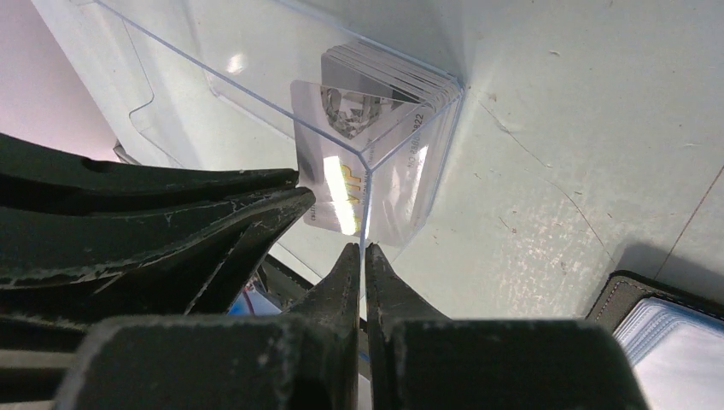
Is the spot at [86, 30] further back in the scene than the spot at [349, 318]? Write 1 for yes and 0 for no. 1
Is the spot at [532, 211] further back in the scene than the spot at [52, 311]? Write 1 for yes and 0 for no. 1
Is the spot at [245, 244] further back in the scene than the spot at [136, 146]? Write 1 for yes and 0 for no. 0
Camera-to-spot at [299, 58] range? Approximately 195 mm.
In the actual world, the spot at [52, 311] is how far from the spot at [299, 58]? Best guess: 155 mm.
